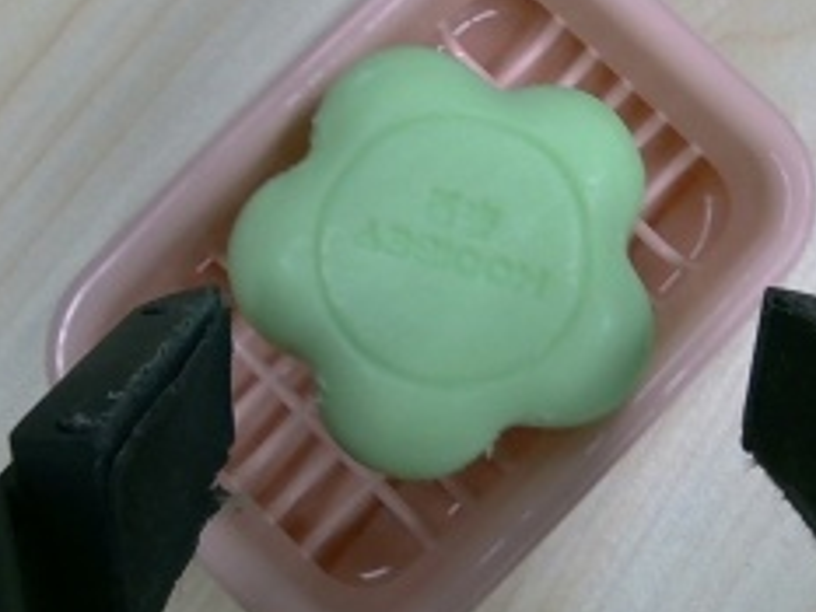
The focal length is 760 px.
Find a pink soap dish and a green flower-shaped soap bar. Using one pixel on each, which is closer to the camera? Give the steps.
Pink soap dish: pixel (358, 557), depth: about 13.9 cm
Green flower-shaped soap bar: pixel (432, 260), depth: about 10.8 cm
Comparison: 10.8 < 13.9
Closer to the camera: green flower-shaped soap bar
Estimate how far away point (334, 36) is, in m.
0.134
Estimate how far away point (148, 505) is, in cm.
7.3
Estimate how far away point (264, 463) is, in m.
0.140
